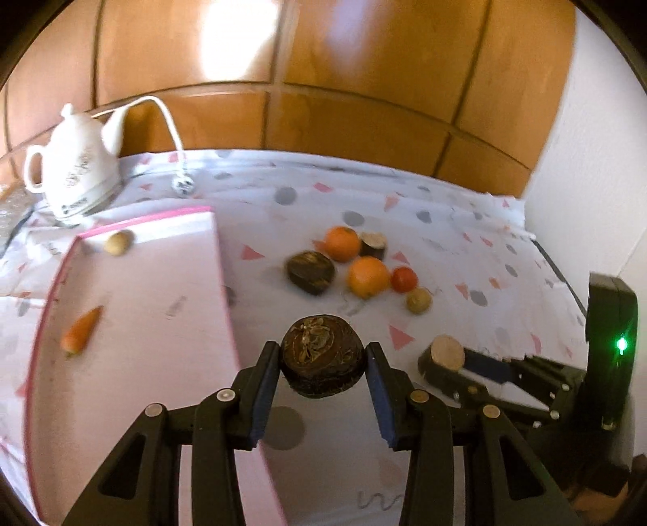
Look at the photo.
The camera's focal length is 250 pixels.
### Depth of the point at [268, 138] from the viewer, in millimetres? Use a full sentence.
The estimated depth of the point at [268, 138] from the camera is 406 millimetres.

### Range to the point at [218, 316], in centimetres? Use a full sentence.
Measured from the camera, the point at [218, 316] is 18.8 centimetres away.

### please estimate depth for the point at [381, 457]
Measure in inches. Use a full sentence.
From where the picture was taken, the point at [381, 457] is about 5.3 inches away.

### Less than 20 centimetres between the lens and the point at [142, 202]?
no

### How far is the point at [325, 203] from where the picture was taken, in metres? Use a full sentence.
The point at [325, 203] appears at a camera distance of 0.339 metres.

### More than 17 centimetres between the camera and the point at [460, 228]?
yes

